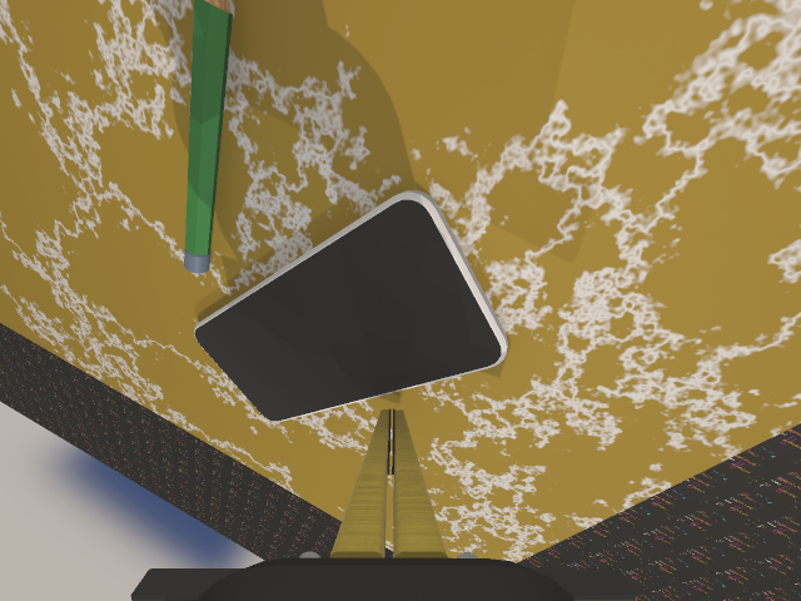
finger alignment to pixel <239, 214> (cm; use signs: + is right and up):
[-6.3, +9.3]
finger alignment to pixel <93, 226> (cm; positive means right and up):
[-15.7, +8.8]
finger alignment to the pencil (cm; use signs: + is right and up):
[-6.3, +12.2]
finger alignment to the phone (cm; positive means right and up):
[-1.3, +5.2]
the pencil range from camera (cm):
10.1
